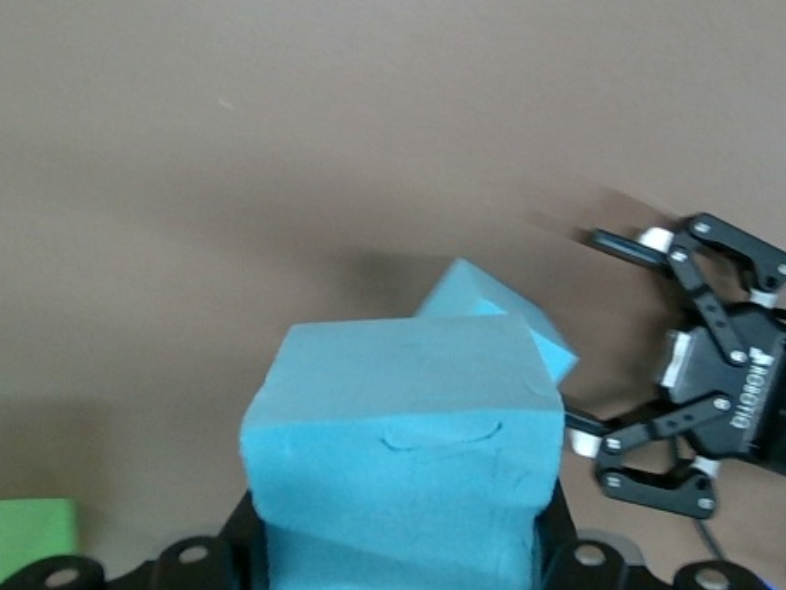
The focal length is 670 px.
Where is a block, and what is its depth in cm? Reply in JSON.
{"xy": [402, 440], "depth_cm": 12.7}
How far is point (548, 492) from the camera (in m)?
0.131
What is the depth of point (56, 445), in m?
0.362
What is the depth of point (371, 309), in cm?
36.9
